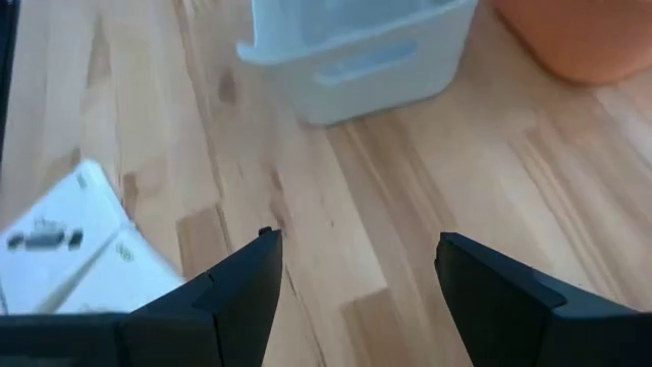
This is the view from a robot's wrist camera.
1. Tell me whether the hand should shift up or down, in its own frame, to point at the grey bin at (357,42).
up
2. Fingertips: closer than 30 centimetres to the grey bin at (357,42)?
yes
